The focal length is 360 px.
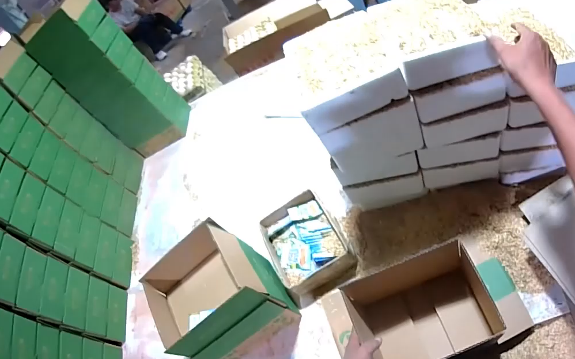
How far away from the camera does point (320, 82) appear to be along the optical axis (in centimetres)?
59.5

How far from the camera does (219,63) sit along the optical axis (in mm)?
2927

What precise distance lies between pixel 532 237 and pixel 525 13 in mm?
512

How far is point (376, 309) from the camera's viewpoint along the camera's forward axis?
71.4cm

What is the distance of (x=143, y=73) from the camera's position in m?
1.294

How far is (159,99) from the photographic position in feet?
4.515

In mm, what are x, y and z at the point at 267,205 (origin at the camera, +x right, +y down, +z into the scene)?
(-57, 75, 1021)

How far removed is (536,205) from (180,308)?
86.7 centimetres

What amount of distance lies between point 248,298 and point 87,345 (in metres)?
0.694

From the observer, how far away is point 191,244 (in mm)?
773

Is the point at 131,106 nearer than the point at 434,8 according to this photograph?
No

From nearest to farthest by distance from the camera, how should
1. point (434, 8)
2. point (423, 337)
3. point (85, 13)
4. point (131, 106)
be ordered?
point (434, 8) < point (423, 337) < point (85, 13) < point (131, 106)

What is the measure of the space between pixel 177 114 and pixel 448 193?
45.26 inches

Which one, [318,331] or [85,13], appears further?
[85,13]

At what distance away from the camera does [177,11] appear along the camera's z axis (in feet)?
13.919

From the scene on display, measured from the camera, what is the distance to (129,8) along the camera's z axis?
361.3 centimetres

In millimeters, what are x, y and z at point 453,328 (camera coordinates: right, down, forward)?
(340, 307, 630)

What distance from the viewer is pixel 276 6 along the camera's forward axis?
196.9 centimetres

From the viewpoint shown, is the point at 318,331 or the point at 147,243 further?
the point at 147,243

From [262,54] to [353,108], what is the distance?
1.440 m

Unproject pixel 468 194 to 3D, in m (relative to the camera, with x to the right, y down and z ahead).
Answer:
(0.418, 0.026, 0.747)

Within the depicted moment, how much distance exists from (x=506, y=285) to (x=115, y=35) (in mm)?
1483

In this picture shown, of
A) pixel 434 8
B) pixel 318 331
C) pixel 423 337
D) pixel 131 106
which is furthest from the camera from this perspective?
pixel 131 106
